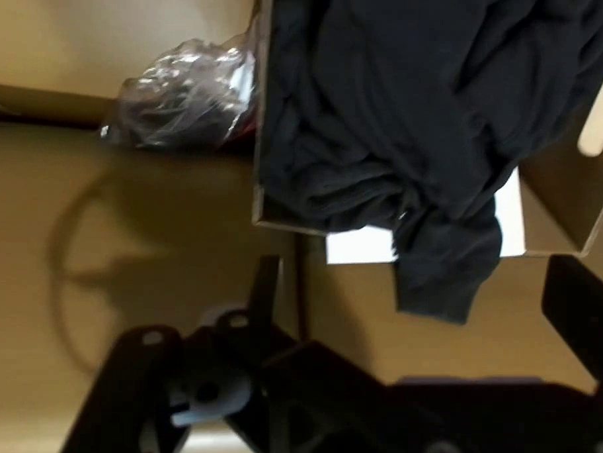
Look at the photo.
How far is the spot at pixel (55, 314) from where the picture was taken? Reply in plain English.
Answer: I'd say 17.9 in.
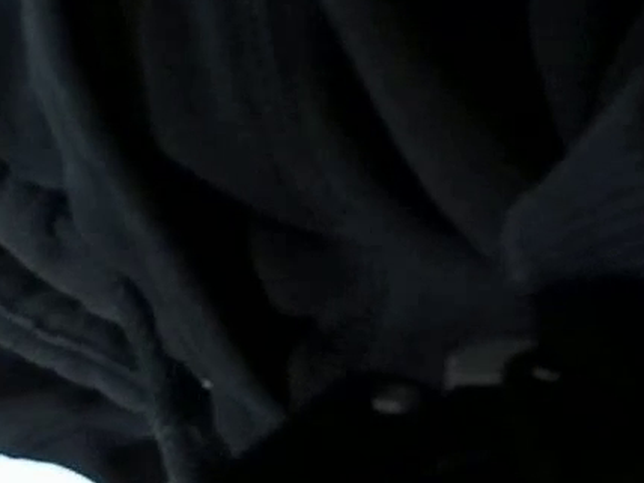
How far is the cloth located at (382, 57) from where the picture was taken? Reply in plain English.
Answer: I'd say 5.5 in.
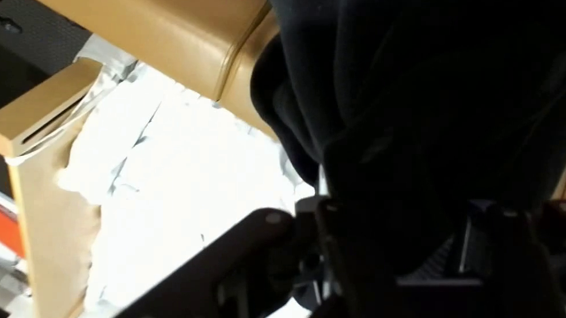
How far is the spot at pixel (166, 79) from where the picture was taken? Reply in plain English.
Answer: I'd say 38.9 in.
